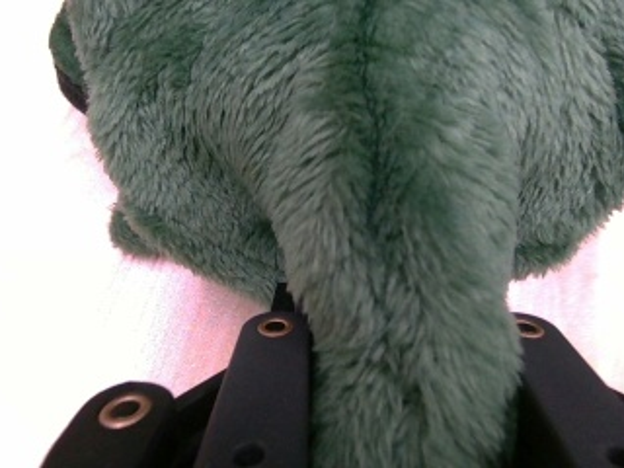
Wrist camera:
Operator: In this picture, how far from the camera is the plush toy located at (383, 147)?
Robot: 7.0 cm.
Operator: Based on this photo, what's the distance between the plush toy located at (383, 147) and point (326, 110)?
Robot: 1.2 cm.
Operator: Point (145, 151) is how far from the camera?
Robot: 8.7 cm.
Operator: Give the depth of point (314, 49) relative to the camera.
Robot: 7.3 cm.
